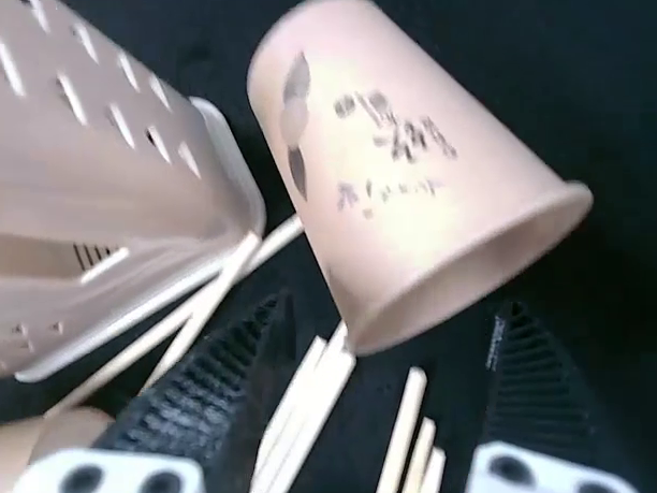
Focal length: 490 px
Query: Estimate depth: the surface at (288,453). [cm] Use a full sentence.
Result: Measured from the camera, the surface at (288,453) is 18.3 cm away.
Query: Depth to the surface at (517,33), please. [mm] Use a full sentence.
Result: From where the picture was taken, the surface at (517,33) is about 172 mm away.
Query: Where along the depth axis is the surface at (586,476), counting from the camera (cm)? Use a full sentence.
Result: From where the picture was taken, the surface at (586,476) is about 7.5 cm away.
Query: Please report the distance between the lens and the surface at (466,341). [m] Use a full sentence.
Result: In camera coordinates, the surface at (466,341) has a depth of 0.169 m.
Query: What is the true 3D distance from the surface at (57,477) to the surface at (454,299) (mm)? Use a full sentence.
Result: The distance of the surface at (57,477) from the surface at (454,299) is about 125 mm.
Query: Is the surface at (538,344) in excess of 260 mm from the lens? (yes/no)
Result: no
